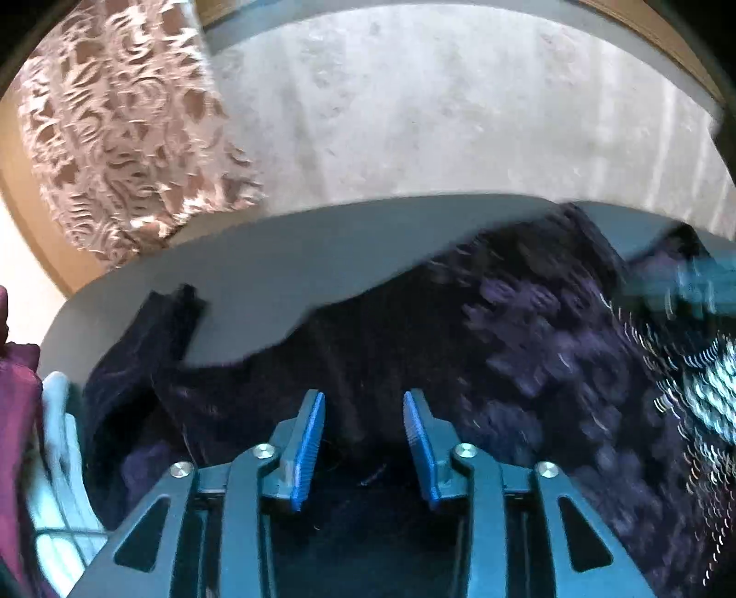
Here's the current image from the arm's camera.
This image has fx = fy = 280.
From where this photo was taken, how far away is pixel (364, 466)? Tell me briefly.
The estimated depth of pixel (364, 466) from the camera is 0.110m.
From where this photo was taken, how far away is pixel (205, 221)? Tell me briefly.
The estimated depth of pixel (205, 221) from the camera is 0.393m.
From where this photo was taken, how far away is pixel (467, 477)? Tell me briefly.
The estimated depth of pixel (467, 477) from the camera is 0.065m.
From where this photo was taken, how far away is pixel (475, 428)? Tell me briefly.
The estimated depth of pixel (475, 428) from the camera is 0.112m.
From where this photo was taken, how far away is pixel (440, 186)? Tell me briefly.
The estimated depth of pixel (440, 186) from the camera is 0.426m.
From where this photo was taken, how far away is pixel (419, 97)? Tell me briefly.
The estimated depth of pixel (419, 97) from the camera is 0.314m.
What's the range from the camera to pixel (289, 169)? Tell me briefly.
The z-distance from the camera to pixel (289, 169) is 0.415m.
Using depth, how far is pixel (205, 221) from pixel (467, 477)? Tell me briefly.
Taking depth into account, pixel (205, 221) and pixel (467, 477) are 0.475m apart.
